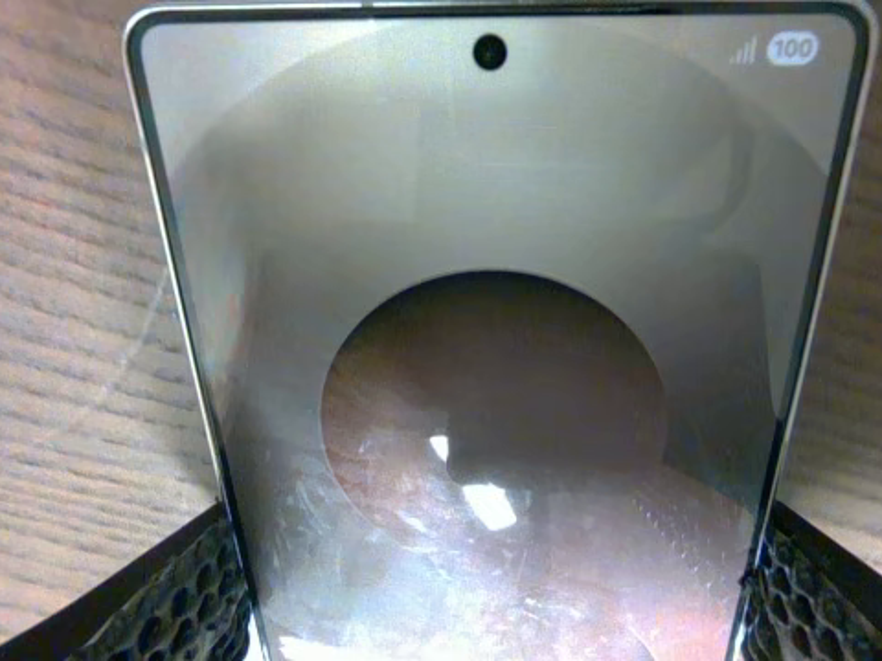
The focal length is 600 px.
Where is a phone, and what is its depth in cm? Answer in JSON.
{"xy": [498, 195], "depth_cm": 7.0}
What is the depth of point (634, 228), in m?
0.07
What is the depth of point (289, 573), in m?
0.09
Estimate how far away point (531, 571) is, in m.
0.09
